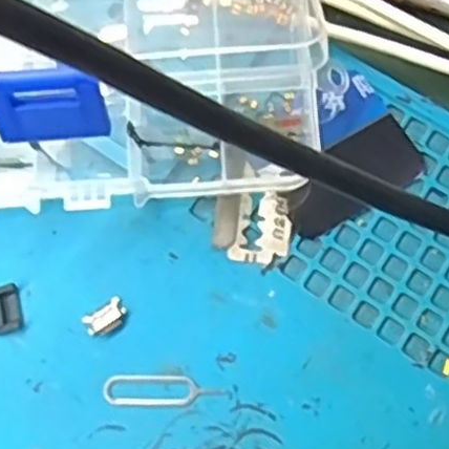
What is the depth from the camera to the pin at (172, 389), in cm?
20.5
